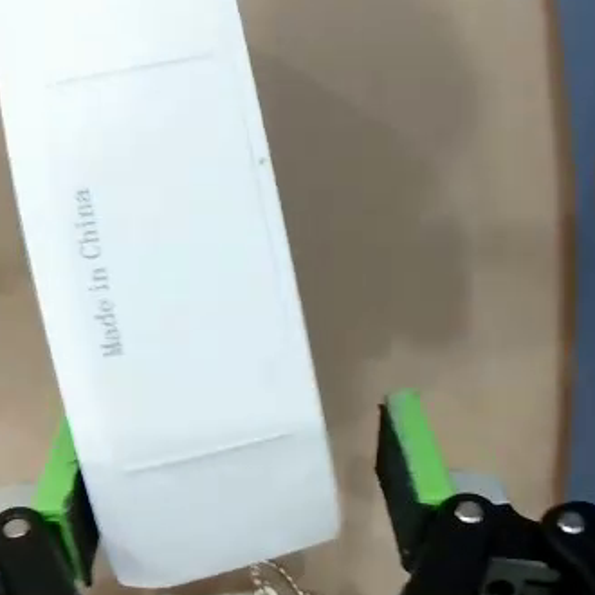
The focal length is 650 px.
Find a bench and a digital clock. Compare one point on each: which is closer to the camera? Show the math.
Bench: pixel (428, 83), depth ≈ 19.2 cm
Digital clock: pixel (159, 228), depth ≈ 11.9 cm
Compare the depths: 11.9 < 19.2
Closer: digital clock
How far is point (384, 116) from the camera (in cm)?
19.1
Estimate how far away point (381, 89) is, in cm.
19.1
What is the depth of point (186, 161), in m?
0.120
